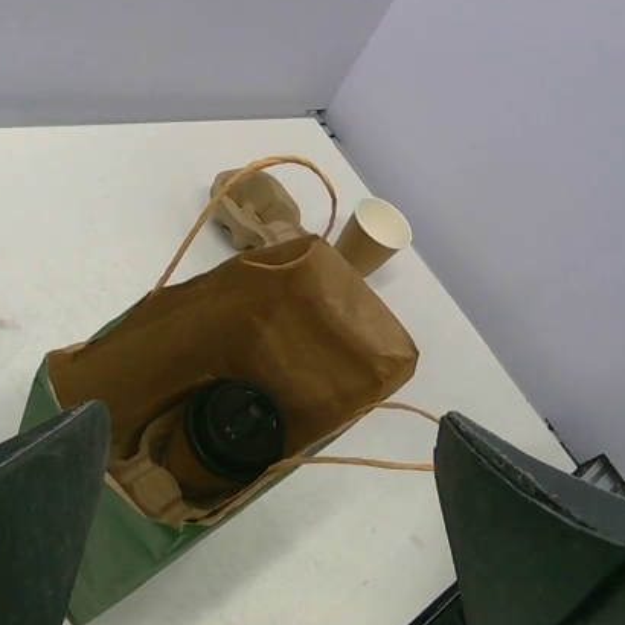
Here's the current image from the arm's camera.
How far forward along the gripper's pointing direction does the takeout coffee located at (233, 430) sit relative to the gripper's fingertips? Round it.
Roughly 17 cm.
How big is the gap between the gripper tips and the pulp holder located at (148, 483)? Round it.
Distance is 38 cm.
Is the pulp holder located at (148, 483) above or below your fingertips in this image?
In the image, the pulp holder located at (148, 483) is below the fingertips.
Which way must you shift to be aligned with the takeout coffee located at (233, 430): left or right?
From what I can see, left.
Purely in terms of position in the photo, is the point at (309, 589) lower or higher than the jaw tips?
In the photo, the point at (309, 589) appears lower than the jaw tips.
